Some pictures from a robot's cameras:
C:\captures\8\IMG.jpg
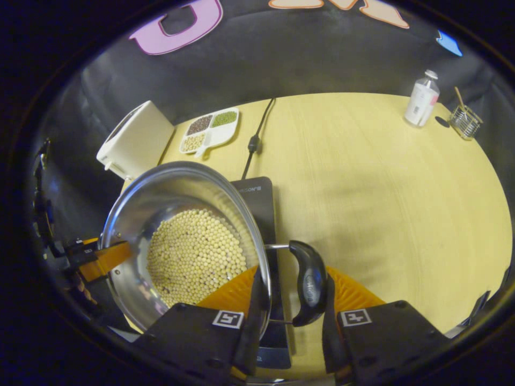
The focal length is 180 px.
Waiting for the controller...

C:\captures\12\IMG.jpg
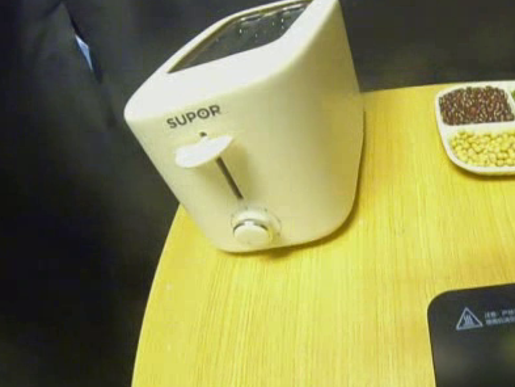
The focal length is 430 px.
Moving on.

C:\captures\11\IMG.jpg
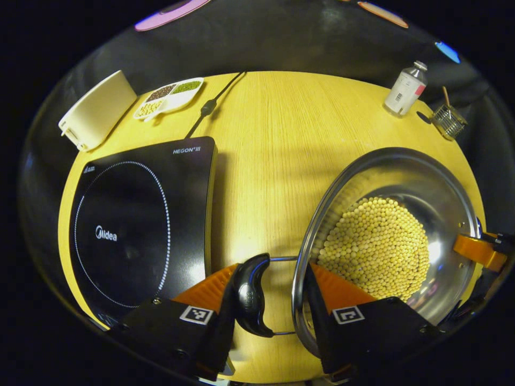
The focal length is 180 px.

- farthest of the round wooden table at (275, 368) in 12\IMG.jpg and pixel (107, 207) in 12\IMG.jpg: pixel (107, 207) in 12\IMG.jpg
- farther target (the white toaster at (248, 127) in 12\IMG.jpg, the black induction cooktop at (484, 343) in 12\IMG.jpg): the white toaster
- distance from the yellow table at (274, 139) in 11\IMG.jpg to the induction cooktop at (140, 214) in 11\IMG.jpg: 19.4 centimeters
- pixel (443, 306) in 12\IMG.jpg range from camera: 18.9 centimeters
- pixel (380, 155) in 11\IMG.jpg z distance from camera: 13.0 centimeters
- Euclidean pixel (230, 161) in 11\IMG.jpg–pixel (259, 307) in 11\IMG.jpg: 18.2 centimeters
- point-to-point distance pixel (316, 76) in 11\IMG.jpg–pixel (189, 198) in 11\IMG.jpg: 40.1 centimeters
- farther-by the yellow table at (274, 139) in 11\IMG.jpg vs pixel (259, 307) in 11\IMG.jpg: 12.6 centimeters
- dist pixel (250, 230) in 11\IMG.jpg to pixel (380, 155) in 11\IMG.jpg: 15.9 centimeters
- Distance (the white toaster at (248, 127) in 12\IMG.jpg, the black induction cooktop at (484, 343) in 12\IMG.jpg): 18.3 centimeters
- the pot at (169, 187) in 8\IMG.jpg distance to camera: 21.3 centimeters
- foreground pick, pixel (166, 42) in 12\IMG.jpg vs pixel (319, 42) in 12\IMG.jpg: pixel (319, 42) in 12\IMG.jpg
